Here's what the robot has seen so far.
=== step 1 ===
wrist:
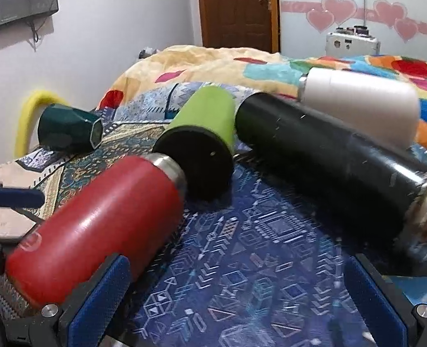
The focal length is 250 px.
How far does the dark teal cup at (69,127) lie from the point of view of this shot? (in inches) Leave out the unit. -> 11.9
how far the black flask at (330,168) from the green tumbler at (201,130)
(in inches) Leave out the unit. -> 3.6
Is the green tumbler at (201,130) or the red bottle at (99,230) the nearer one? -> red bottle
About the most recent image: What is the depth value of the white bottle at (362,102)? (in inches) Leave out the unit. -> 8.6
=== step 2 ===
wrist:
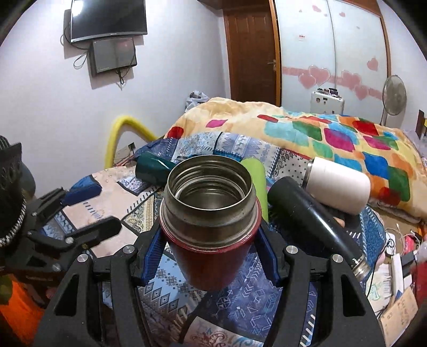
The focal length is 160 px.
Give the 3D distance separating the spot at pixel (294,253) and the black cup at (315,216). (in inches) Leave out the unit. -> 5.9
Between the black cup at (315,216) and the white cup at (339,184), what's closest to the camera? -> black cup
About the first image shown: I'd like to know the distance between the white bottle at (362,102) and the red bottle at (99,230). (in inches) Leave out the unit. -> 9.9
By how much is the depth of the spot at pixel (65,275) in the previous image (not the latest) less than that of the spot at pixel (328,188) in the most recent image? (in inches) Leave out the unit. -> 5.2
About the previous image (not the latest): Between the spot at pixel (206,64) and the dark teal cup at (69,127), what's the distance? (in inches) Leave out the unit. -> 18.0
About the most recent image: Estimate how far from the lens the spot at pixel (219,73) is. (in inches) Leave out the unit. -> 90.0
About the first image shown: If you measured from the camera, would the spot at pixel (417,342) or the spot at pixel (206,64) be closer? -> spot at pixel (417,342)
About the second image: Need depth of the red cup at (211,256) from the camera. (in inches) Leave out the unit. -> 3.3
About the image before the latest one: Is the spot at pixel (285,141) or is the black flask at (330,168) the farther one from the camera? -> spot at pixel (285,141)
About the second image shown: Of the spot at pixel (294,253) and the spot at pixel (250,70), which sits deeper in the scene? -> spot at pixel (250,70)
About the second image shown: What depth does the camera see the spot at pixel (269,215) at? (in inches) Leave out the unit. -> 10.5
